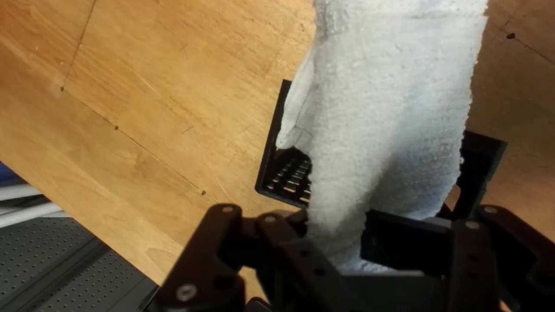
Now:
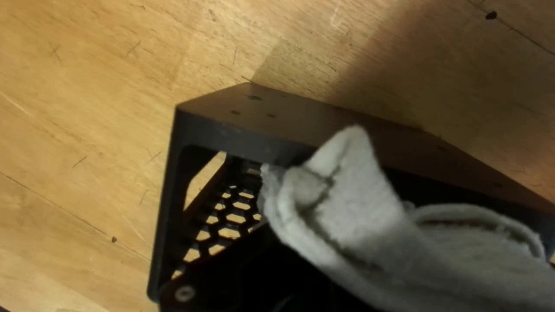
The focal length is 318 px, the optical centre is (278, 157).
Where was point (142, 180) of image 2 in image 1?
[232, 146]
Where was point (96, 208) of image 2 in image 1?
[193, 167]
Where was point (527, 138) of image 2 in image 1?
[537, 129]
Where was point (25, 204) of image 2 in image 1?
[140, 160]
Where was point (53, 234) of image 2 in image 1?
[157, 186]
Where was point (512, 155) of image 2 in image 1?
[525, 142]
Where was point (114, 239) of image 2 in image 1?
[204, 192]
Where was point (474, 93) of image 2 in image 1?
[495, 92]
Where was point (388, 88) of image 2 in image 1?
hidden
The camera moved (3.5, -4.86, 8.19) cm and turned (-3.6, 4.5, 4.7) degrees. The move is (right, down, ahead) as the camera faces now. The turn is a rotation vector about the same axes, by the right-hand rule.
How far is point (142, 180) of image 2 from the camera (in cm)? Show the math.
Match in image 1: (232, 146)
Lens distortion: small
Corrected for the turn = (232, 146) rotated by (3.6, -4.5, -4.7) degrees = (204, 131)
Parallax in x = 204 - 142 = 62 px
Pixels from centre = 204 - 278 = -74 px
Depth = (focal length · move right - pixels from centre · move ahead) / parallax = (318 · 3.5 - (-74) · 8.19) / 62 = (1113 - (-606.06)) / 62 = 1719.06 / 62 = 27.7 cm
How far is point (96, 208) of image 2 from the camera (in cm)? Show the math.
Match in image 1: (193, 167)
Lens distortion: small
Corrected for the turn = (193, 167) rotated by (3.6, -4.5, -4.7) degrees = (166, 155)
Parallax in x = 166 - 96 = 70 px
Pixels from centre = 166 - 278 = -112 px
Depth = (focal length · move right - pixels from centre · move ahead) / parallax = (318 · 3.5 - (-112) · 8.19) / 70 = (1113 - (-917.28)) / 70 = 2030.28 / 70 = 29.0 cm
